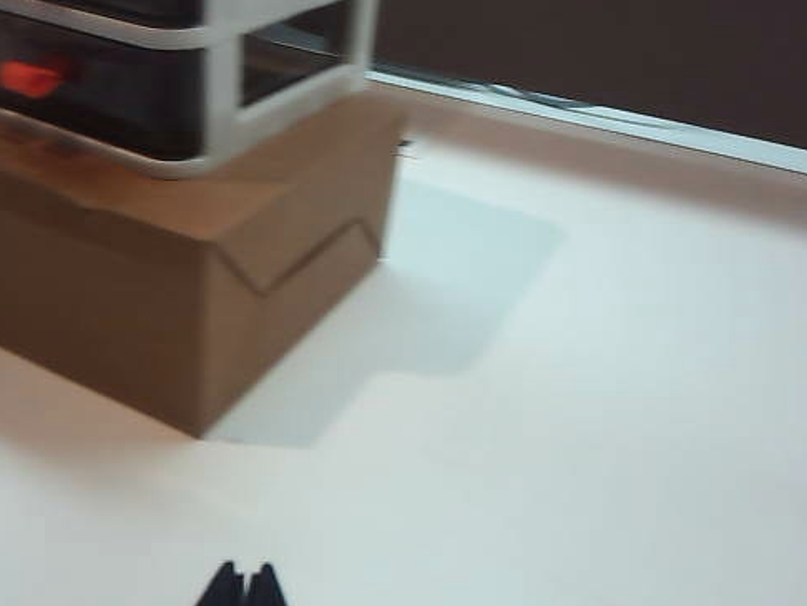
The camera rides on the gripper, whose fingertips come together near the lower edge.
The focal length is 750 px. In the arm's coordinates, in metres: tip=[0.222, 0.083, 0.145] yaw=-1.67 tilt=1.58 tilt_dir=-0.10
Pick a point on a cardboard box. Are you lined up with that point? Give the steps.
Cardboard box: at (156, 291)
Going straight down, the gripper lands: below the image
Offset right in the image: about -0.047 m
Offset up in the image: about 0.171 m
Image right, in the arm's axes = (cos(yaw), sin(yaw)) = (cos(-1.67), sin(-1.67)) = (-0.099, -0.995)
Image up, in the arm's axes = (-sin(yaw), cos(yaw)) = (0.995, -0.099)
Move = offset right * image right + offset up * image up = -0.047 * (-0.099, -0.995) + 0.171 * (0.995, -0.099) = (0.175, 0.030) m
Target = tip + move = (0.222, 0.083) + (0.175, 0.030) = (0.397, 0.113) m
Distance to move = sqrt(0.175^2 + 0.030^2) = 0.178 m
Lined up (within 0.02 m)? 0.178 >= 0.02, so no
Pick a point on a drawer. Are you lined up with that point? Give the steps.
Drawer: at (132, 97)
Going straight down, the gripper lands: below the image
Offset right in the image: about -0.066 m
Offset up in the image: about 0.215 m
Image right, in the arm's axes = (cos(yaw), sin(yaw)) = (cos(-1.67), sin(-1.67)) = (-0.099, -0.995)
Image up, in the arm's axes = (-sin(yaw), cos(yaw)) = (0.995, -0.099)
Move = offset right * image right + offset up * image up = -0.066 * (-0.099, -0.995) + 0.215 * (0.995, -0.099) = (0.220, 0.044) m
Target = tip + move = (0.222, 0.083) + (0.220, 0.044) = (0.442, 0.127) m
Distance to move = sqrt(0.220^2 + 0.044^2) = 0.224 m
Lined up (within 0.02 m)? 0.224 >= 0.02, so no
